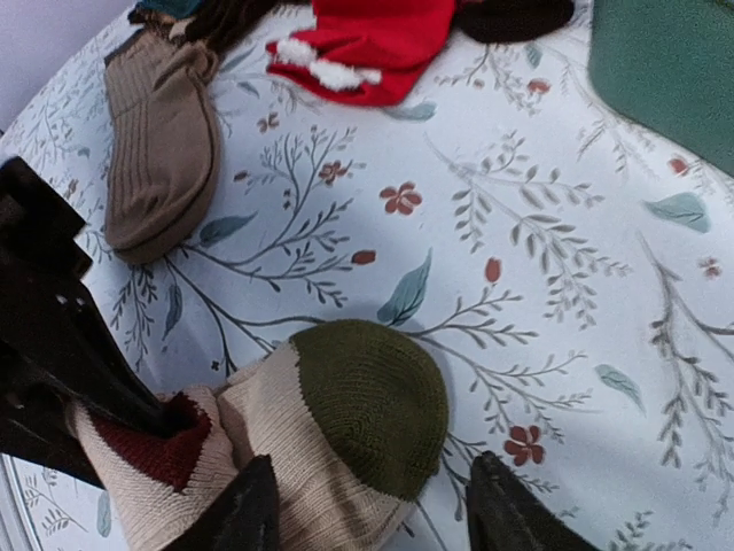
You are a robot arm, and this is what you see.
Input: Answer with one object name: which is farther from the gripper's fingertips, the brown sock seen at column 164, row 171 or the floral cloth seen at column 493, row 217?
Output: the brown sock
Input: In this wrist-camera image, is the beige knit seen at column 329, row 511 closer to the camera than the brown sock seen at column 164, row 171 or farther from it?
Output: closer
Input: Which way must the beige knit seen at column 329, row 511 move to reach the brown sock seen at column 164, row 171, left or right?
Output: left
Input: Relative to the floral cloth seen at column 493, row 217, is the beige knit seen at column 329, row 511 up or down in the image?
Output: down
